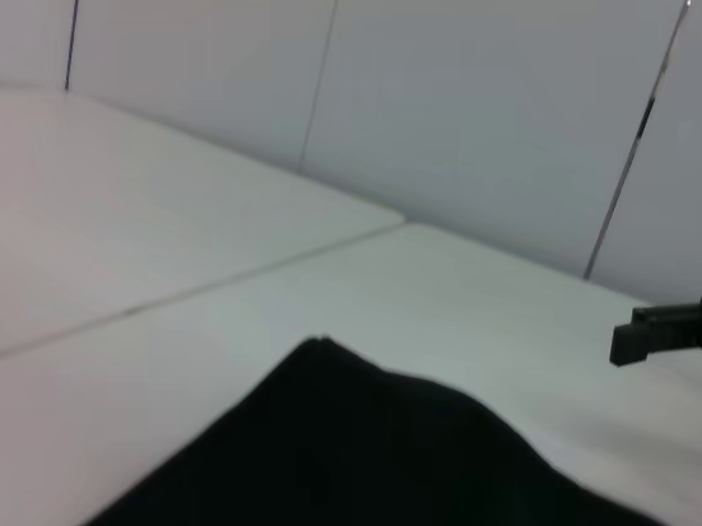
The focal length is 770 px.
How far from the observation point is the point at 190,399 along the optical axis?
1.383ft

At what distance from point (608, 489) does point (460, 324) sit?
0.681 ft

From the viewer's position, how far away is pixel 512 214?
2.840ft

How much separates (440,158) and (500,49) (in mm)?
134

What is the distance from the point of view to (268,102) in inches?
38.25

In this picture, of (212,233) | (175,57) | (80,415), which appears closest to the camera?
(80,415)

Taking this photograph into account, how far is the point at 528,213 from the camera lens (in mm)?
858

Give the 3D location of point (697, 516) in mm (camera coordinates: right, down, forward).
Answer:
(191, 140, 433)

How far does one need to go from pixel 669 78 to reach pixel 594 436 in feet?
1.431

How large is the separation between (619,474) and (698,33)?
19.33 inches

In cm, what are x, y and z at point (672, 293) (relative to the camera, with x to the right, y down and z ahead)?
(33.2, 3.2, 81.3)

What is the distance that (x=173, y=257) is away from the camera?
1.986 ft

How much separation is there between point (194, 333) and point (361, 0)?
21.21 inches

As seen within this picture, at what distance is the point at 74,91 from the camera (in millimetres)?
1083

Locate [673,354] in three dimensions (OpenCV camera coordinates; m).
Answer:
(0.276, 0.079, 0.674)

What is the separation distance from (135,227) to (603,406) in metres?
0.392

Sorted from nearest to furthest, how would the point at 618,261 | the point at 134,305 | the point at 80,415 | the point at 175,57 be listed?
the point at 80,415, the point at 134,305, the point at 618,261, the point at 175,57

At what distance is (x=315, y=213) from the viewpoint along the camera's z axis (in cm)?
81.4

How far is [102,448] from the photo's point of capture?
36.3 cm

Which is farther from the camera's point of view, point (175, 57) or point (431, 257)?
point (175, 57)

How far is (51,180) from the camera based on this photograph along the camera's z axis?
706mm

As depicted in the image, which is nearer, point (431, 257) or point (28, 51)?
point (431, 257)

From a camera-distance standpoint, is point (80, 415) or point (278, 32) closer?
point (80, 415)
